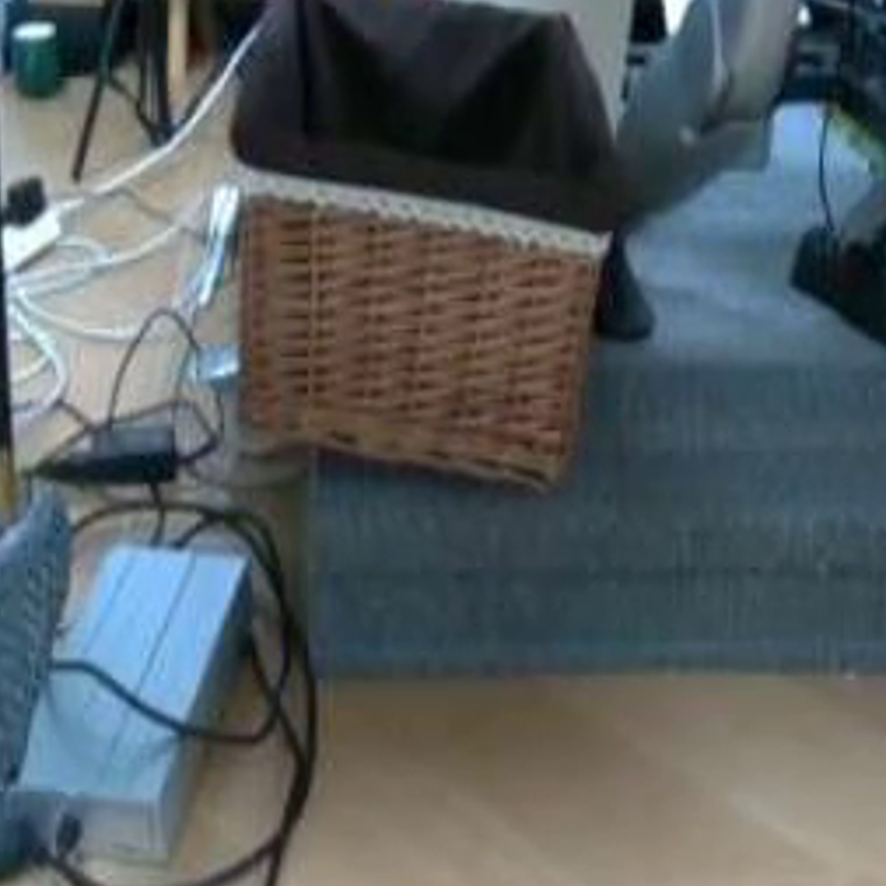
How far is the wicker basket at (414, 327) from where the picture was taken (m)? Number only. -> 0.950
Along its longest axis, how long is the wicker basket at (414, 327) (m)? Number only. -> 0.291
